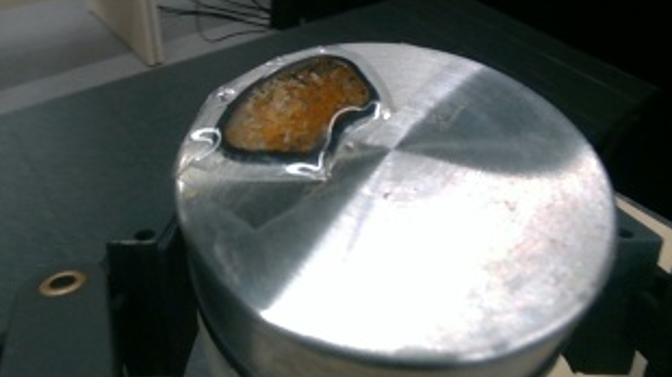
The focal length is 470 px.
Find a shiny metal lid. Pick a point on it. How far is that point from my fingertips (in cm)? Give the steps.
Where the fingertips would meet: pixel (363, 181), depth: about 11.4 cm
Shiny metal lid: pixel (402, 263), depth: about 6.1 cm
Forward = object depth - fingertip depth = 6.1 - 11.4 = -5.3 cm
Right of the fingertips: about 0.1 cm
Down from the fingertips: about 0.7 cm
Distance = sqrt(forward^2 + right^2 + down^2) = sqrt((-5.3)^2 + 0.1^2 + 0.7^2) = 5.3 cm
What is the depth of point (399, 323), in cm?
5.6
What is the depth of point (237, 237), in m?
0.064
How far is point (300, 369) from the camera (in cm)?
5.9
